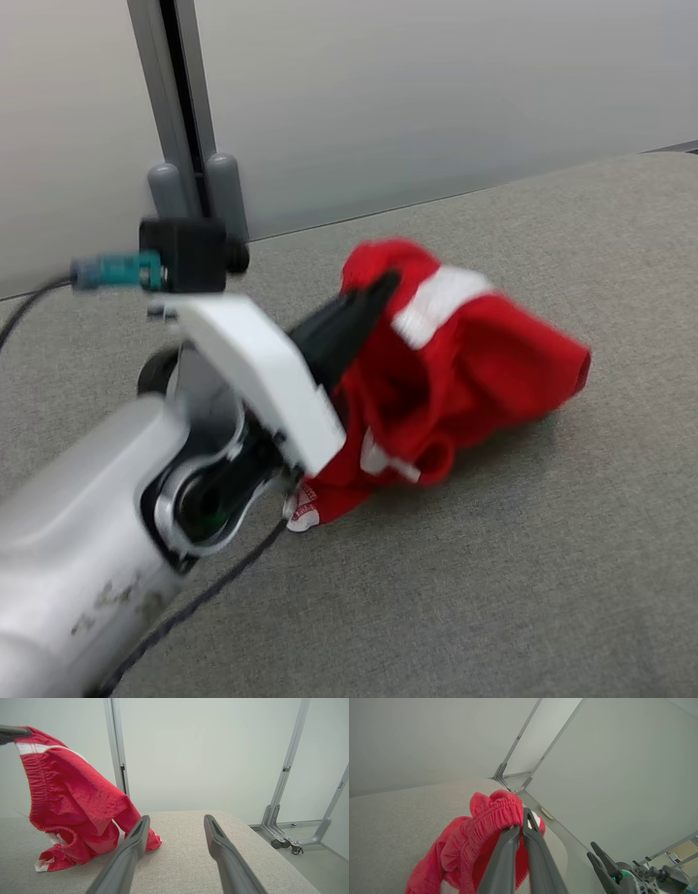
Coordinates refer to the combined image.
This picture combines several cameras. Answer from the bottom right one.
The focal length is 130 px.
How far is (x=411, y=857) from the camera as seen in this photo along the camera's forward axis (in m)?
0.260

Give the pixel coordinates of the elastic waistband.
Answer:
[490, 817]

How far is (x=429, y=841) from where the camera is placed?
306 mm

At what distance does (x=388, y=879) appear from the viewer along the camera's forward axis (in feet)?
0.695

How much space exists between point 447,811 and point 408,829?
0.115 m

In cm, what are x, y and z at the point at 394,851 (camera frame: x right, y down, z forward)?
(-25.5, 9.9, 25.1)

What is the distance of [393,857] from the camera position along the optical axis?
241mm

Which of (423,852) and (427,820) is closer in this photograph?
(423,852)

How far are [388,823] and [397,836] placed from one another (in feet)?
0.147

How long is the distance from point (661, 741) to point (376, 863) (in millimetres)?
992

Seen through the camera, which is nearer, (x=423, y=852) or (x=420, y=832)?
(x=423, y=852)

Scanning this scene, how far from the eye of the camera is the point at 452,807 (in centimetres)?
42.4

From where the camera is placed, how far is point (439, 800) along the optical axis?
0.398 metres

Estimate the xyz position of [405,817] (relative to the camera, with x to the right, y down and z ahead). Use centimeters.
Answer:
(-28.8, 3.9, 31.6)

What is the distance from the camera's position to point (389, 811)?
0.302m

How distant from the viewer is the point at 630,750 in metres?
0.614

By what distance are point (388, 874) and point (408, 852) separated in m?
0.052
